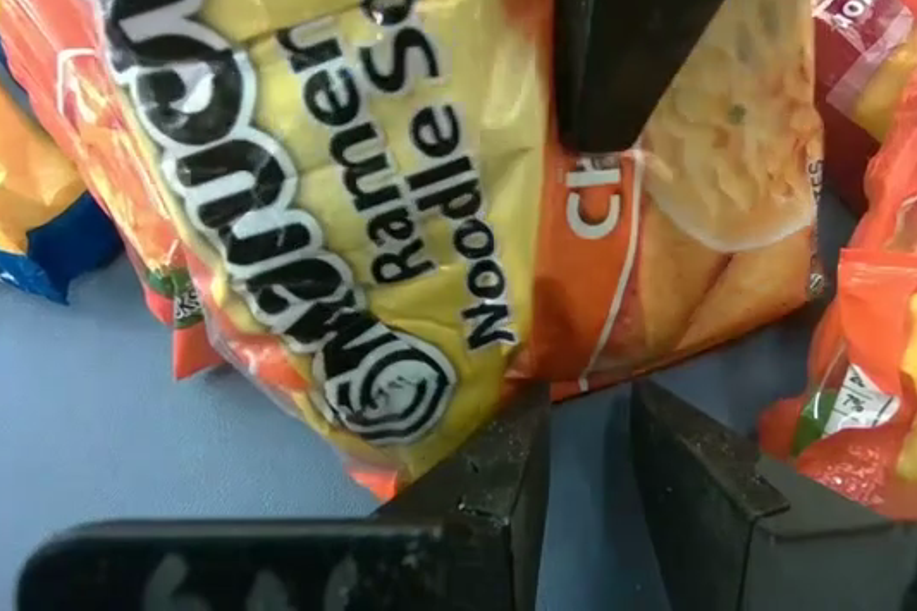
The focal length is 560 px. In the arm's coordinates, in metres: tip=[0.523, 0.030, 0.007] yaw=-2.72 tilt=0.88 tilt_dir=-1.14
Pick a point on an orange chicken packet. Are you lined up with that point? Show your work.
Orange chicken packet: pixel (499, 197)
Where the gripper would land, going straight down: (591, 403)
Gap right in the picture ≈ -0.016 m
Gap up in the picture ≈ 0.014 m
Picture right, in the arm's axes = (cos(yaw), sin(yaw)) = (cos(-2.72), sin(-2.72)) = (-0.912, -0.409)
Picture up, in the arm's axes = (-sin(yaw), cos(yaw)) = (0.409, -0.912)
Move = gap right × picture right + gap up × picture up = -0.016 × (-0.912, -0.409) + 0.014 × (0.409, -0.912) = (0.020, -0.006) m
Goal = tip + move = (0.523, 0.030) + (0.020, -0.006) = (0.543, 0.024) m
Length of the move = √(0.020² + (-0.006)²) = 0.021 m
Lined up (within 0.02 m)? 0.021 ≥ 0.02, so no
